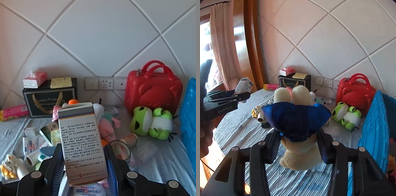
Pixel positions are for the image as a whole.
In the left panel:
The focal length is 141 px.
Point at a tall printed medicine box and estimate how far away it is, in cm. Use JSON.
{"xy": [81, 143], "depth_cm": 10.3}
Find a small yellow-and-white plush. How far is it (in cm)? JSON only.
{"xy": [9, 164], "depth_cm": 45.1}
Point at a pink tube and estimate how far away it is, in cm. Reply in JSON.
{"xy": [12, 112], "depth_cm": 74.5}
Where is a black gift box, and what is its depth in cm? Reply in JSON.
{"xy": [50, 98], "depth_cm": 69.7}
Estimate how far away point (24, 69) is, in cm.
74.1
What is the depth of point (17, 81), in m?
0.787
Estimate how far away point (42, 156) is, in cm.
46.9
